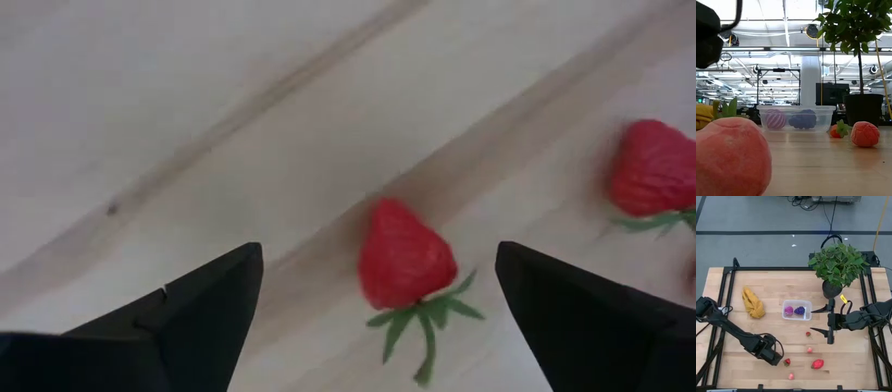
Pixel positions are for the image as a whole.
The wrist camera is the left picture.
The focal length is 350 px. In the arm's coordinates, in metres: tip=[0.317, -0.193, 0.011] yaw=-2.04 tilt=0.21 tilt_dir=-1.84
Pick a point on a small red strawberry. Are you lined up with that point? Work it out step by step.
Small red strawberry: pixel (405, 261)
Going straight down, the gripper lands at: (383, 260)
Offset right in the picture: about 0.004 m
Offset up in the picture: about 0.004 m
Picture right, in the arm's axes = (cos(yaw), sin(yaw)) = (cos(-2.04), sin(-2.04)) = (-0.452, -0.892)
Picture up, in the arm's axes = (-sin(yaw), cos(yaw)) = (0.892, -0.452)
Move = offset right * picture right + offset up * picture up = 0.004 * (-0.452, -0.892) + 0.004 * (0.892, -0.452) = (0.002, -0.005) m
New position = tip + move = (0.317, -0.193) + (0.002, -0.005) = (0.319, -0.198) m
Length of the move = sqrt(0.002^2 + (-0.005)^2) = 0.005 m
Lined up (within 0.02 m)? 0.005 < 0.02, so yes
